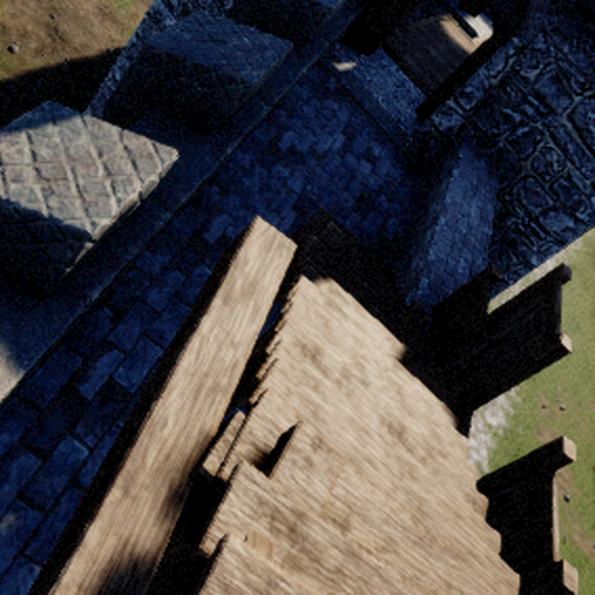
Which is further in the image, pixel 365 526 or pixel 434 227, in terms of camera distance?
pixel 434 227

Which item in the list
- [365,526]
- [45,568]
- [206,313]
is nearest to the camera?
[45,568]

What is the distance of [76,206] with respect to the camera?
529 cm

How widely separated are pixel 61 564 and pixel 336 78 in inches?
439

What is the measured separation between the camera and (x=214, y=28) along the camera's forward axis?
7939 mm

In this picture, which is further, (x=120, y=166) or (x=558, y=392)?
(x=558, y=392)

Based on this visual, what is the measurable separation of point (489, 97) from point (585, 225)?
115 inches

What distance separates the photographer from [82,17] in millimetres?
23564

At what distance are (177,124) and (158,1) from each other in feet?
27.5

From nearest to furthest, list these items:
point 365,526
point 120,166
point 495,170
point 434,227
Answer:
point 365,526
point 120,166
point 434,227
point 495,170

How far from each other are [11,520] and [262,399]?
3599 millimetres

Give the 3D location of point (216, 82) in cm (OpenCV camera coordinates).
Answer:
(-91, -244, 738)

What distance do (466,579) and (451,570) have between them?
0.09 metres

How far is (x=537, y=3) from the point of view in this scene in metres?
10.2

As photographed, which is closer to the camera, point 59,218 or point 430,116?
point 59,218

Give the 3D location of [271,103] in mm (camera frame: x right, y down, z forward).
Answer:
(-354, -2676, 8942)

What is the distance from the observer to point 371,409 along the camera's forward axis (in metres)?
4.52

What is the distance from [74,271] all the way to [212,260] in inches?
106

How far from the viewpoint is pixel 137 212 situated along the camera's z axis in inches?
267

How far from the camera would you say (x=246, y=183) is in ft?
31.1

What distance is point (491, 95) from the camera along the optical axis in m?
11.4

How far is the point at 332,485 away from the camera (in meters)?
2.80

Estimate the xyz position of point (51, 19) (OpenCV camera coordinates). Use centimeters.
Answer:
(-851, -969, 2280)
